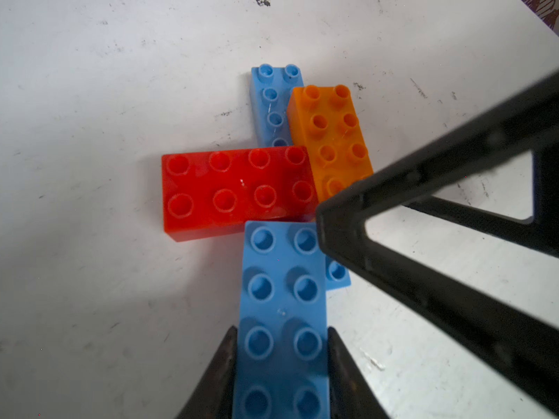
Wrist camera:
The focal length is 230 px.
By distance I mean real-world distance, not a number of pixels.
From point (471, 66) to point (230, 200) it is 25 cm.
The distance between the lens and point (108, 208) is 12 cm.
Relative to the camera, point (398, 91) sits at a depth of 19 cm.
Between point (510, 44) and point (321, 264), the one lying at greater depth is point (510, 44).
The real-world distance between point (510, 44) and point (108, 208) is approximately 38 cm.
The distance from the camera to point (230, 200) is 11 cm.
The z-distance from the camera to point (278, 287) is 9 cm.
In this image, the depth of point (471, 66) is roughly 21 cm.
